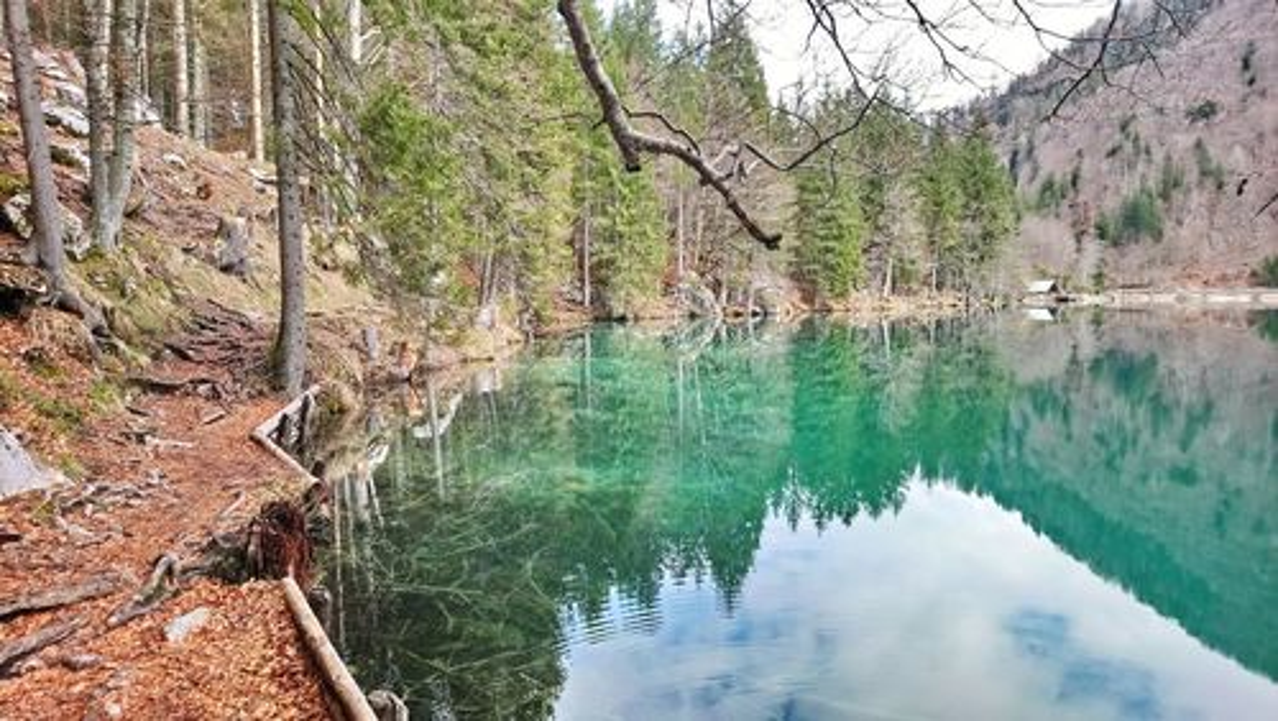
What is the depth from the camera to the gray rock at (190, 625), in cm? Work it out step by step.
Opposite edges: (165, 640), (210, 609)
True size across the view ≈ 35.1 cm
Size in pixels = √((210 − 165)² + (640 − 609)²) = 55 px
Focal length ≈ 870 px
Distance from the camera = focal length × true size / size in pixels = 870 × 35.1 / 55 = 555.2 cm
